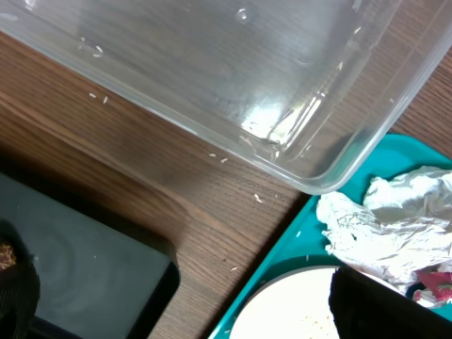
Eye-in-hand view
**Question:** whats the distance to the teal tray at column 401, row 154 from the gripper fingers
1. 26 cm 2. 56 cm 3. 12 cm 4. 122 cm
**Answer:** 1.

